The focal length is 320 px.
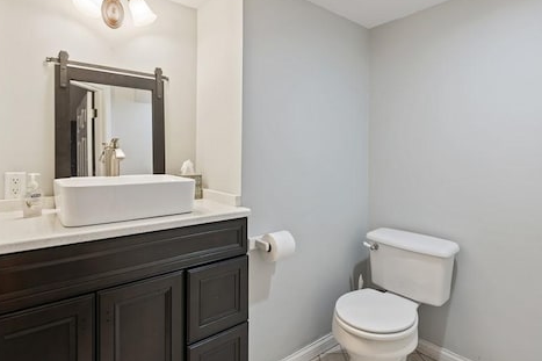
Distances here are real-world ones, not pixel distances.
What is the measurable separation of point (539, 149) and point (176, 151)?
74.8 inches

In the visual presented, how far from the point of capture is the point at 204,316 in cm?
142

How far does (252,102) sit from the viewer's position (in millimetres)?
1632

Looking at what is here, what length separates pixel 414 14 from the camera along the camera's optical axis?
199 centimetres

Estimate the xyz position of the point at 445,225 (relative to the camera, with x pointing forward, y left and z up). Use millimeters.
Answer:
(1959, -1046, -265)

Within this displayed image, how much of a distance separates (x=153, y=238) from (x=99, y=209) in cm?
23

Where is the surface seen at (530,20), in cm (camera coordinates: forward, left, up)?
(155, -130, 81)

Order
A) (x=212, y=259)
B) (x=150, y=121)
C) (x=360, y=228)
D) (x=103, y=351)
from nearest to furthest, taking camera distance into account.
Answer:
(x=103, y=351) < (x=212, y=259) < (x=150, y=121) < (x=360, y=228)

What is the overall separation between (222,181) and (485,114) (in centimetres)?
150

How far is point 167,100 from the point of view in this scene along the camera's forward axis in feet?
5.87

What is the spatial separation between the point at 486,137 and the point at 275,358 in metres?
1.70

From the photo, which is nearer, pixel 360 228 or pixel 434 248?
pixel 434 248

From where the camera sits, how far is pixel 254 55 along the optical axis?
1.62 m

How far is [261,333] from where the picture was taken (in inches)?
70.7

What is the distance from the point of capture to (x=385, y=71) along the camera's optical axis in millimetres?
2182

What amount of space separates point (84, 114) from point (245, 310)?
125 cm

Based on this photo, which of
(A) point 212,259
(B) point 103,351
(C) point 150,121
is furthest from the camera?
(C) point 150,121

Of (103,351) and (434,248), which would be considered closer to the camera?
(103,351)

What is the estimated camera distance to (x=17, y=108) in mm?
1363

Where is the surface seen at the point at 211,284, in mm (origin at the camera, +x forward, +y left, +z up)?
(1437, 265, -457)

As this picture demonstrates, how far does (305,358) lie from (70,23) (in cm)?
224

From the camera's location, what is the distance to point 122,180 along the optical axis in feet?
5.00
